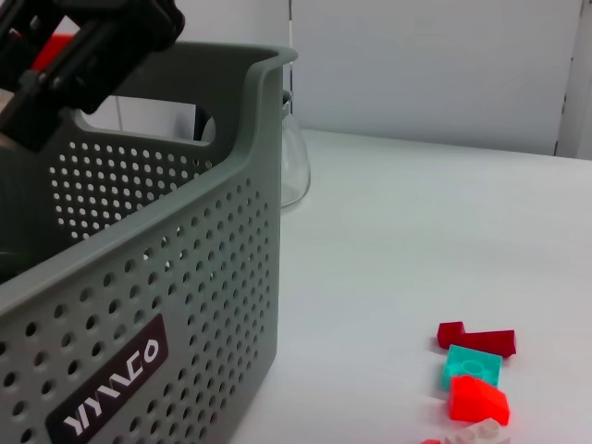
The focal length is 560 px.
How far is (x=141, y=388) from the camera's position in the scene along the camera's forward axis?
210 mm

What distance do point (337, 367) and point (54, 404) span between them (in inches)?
8.66

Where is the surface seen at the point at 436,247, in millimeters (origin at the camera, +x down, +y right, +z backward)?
(19, 133, -514)

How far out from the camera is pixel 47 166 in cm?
41.4

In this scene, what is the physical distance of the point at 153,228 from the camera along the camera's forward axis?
0.20m

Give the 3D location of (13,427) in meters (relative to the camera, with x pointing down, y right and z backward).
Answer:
(0.057, -0.077, -0.159)

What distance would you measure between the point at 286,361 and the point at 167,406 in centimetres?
14.9

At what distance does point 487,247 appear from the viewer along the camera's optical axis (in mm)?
513

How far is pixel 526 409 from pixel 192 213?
0.761ft

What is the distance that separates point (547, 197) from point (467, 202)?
0.290 feet

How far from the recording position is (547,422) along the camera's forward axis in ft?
1.04

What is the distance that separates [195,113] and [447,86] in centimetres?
37.6

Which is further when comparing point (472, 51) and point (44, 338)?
point (472, 51)

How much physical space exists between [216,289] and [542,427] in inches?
7.92

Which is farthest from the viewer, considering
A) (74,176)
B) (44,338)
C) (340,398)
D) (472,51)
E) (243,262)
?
(472,51)

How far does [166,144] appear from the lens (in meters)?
0.37

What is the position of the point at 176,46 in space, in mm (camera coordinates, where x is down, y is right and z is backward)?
(-108, -68, -341)

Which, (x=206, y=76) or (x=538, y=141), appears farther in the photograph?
(x=538, y=141)

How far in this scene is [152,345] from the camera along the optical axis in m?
0.21

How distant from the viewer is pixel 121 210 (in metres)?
0.41

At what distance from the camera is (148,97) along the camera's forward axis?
1.198ft

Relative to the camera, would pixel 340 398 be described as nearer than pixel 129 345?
No

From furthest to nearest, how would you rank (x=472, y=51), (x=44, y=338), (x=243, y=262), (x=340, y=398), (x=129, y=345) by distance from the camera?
(x=472, y=51) > (x=340, y=398) > (x=243, y=262) > (x=129, y=345) > (x=44, y=338)
